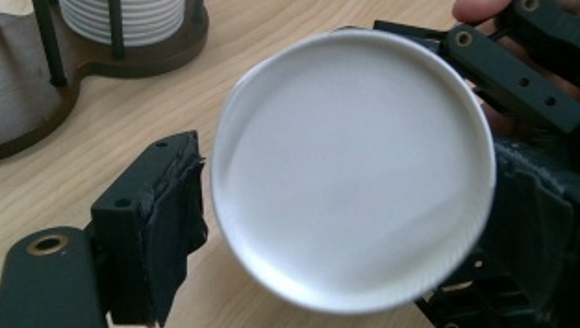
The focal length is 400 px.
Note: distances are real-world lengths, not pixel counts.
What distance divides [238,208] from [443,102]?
0.05m

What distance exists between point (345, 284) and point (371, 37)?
0.06 meters

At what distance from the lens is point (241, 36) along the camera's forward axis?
11.76 inches

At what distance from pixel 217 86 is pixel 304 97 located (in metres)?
0.18

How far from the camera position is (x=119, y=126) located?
22.5cm

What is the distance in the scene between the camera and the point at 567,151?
129 mm

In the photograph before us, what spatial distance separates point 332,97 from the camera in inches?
3.68

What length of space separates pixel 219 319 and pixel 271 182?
106mm

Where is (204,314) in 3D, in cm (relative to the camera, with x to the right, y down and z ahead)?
(-3.7, 6.5, 17.7)

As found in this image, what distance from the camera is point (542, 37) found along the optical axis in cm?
12.6

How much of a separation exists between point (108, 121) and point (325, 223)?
0.573 ft

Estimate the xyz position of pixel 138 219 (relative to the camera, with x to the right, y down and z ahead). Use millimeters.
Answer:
(-27, 10, 71)

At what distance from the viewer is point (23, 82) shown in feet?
0.70

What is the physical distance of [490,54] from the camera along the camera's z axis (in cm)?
12.7

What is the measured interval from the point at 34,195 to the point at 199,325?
100mm

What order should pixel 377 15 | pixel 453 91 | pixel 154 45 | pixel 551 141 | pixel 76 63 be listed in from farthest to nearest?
pixel 377 15 > pixel 154 45 > pixel 76 63 > pixel 551 141 > pixel 453 91

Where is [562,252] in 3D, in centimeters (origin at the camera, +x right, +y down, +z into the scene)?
(4.7, 1.5, 6.8)

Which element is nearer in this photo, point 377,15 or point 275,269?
point 275,269

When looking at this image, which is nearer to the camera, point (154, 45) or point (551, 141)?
point (551, 141)

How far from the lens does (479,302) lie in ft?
0.46

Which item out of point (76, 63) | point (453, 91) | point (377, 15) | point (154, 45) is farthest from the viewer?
point (377, 15)

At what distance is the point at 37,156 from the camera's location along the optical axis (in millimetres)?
203

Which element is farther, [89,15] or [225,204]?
[89,15]
